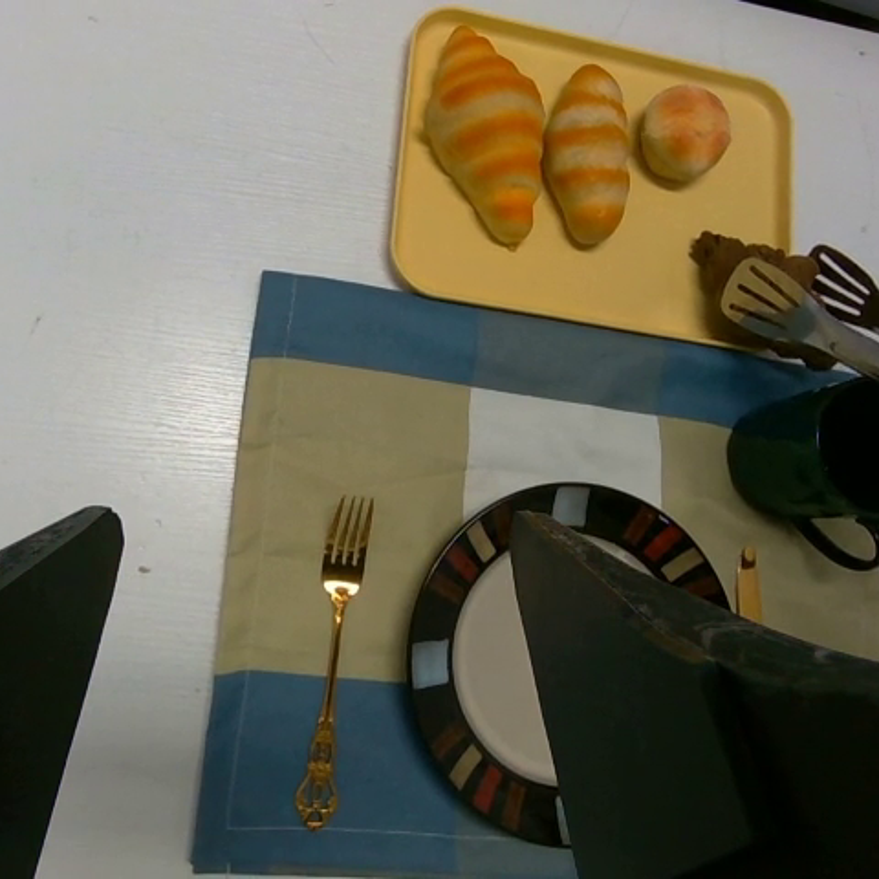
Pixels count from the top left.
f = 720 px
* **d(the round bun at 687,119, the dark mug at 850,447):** 25.4 cm
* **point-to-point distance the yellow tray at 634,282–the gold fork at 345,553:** 29.0 cm
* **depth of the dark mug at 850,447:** 48.0 cm
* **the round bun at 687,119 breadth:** 6.2 cm
